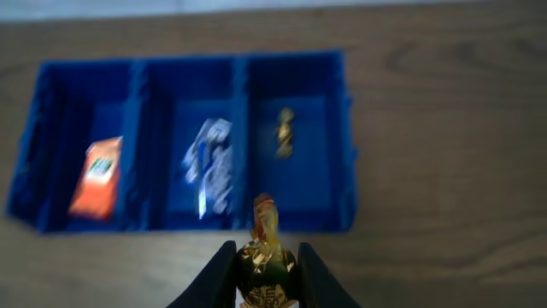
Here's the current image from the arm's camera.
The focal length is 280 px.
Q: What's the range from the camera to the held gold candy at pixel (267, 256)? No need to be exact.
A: 9 centimetres
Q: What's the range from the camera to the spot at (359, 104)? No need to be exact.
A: 34 centimetres
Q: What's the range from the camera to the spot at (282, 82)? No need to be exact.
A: 31 centimetres
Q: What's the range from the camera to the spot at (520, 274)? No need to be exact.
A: 28 centimetres
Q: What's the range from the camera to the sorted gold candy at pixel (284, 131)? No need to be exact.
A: 33 centimetres
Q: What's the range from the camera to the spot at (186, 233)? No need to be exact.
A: 31 centimetres
